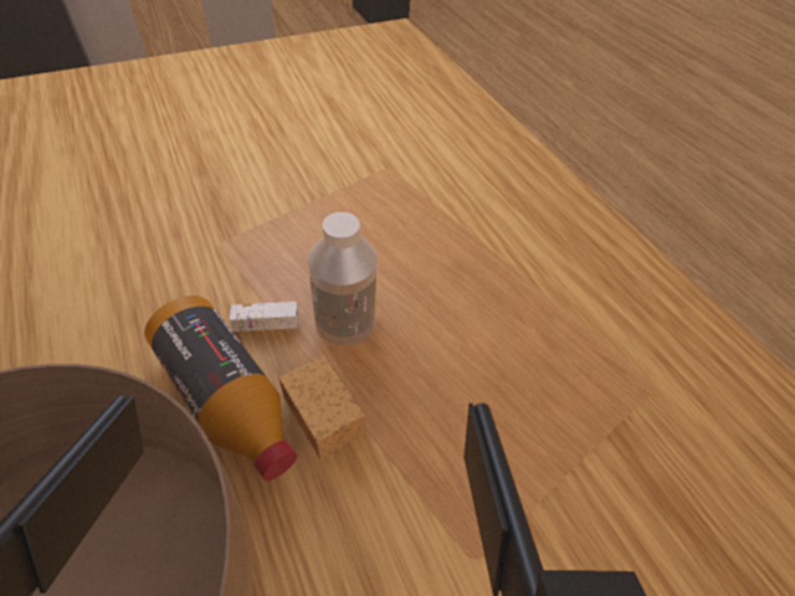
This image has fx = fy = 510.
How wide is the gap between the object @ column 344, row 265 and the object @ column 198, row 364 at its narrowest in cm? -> 7.1cm
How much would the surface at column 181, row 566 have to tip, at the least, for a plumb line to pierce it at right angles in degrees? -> 0 deg
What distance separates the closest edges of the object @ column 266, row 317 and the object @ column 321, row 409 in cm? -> 6.1cm
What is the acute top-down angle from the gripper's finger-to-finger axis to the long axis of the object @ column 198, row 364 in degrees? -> 50 deg
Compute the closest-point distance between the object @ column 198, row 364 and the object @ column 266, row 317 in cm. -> 0.8cm
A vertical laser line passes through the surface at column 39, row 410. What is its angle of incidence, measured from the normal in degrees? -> 88 deg
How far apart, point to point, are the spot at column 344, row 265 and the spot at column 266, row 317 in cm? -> 11.5cm
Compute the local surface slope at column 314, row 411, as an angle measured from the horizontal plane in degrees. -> 0 deg
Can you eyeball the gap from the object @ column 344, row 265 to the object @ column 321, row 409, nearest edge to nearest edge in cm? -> 3.5cm
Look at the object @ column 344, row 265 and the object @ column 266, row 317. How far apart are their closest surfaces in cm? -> 1.6cm
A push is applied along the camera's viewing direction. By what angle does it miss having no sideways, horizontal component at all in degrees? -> 39 deg
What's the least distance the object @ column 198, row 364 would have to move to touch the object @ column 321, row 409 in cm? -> 0.6cm
